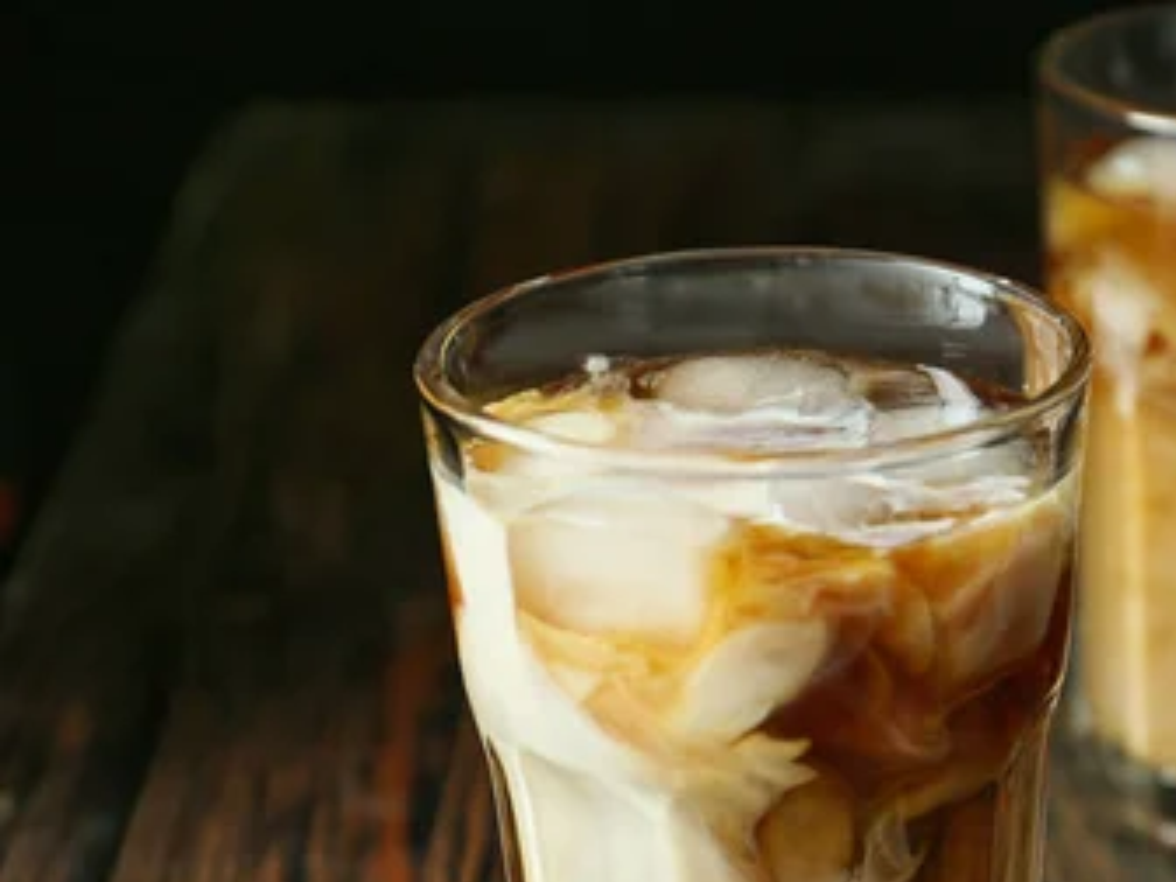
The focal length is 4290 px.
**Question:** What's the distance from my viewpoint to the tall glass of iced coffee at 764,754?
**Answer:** ~56.5 centimeters

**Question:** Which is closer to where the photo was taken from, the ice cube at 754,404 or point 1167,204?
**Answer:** the ice cube at 754,404

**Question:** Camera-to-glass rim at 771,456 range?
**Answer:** ~54.9 centimeters

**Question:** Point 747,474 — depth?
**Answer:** ~54.6 centimeters

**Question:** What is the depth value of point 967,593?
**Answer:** ~56.6 centimeters

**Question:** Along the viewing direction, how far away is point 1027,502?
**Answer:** ~56.9 centimeters

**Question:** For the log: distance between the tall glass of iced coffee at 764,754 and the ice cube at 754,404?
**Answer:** ~5.1 centimeters

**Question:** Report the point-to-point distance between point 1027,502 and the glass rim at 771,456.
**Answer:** ~3.8 centimeters

